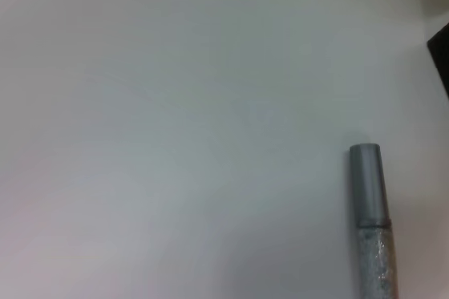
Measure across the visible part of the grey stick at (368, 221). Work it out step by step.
True size: about 1.3 cm
Opposite edges: (356, 223), (389, 220)
Size in the image = sqrt((389 - 356)^2 + (223 - 220)^2) = 33 px
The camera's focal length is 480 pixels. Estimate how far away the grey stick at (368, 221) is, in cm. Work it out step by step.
Distance = focal length * true size / size in the image = 480 * 1.3 / 33 = 18.9 cm
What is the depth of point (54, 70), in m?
0.196
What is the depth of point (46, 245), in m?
0.177
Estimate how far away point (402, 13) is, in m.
0.229
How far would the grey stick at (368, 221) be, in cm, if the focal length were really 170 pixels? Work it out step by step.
Distance = focal length * true size / size in the image = 170 * 1.3 / 33 = 6.7 cm
